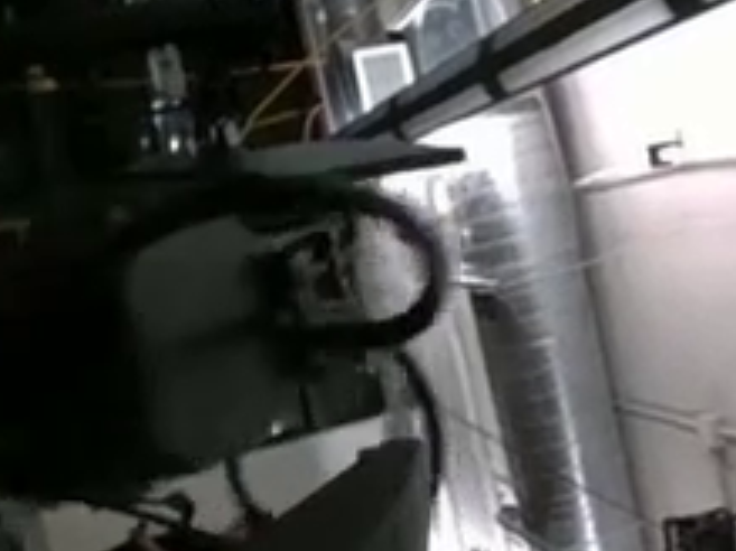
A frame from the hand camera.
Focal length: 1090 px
If I'm looking through this camera, how far away is the spot at (428, 62)? Answer in feet. Return JSON.
=> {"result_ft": 16.3}
Depth to the spot at (173, 314), please. Answer in feet. Return JSON.
=> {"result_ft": 0.9}
Looking at this photo, would you say the spot at (132, 445) is nearer to the camera than the spot at (636, 52)? Return JSON.
=> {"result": true}
Please tell me the depth of the spot at (730, 344) as seen from the camera. Answer in feet. Return JSON.
=> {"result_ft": 12.5}
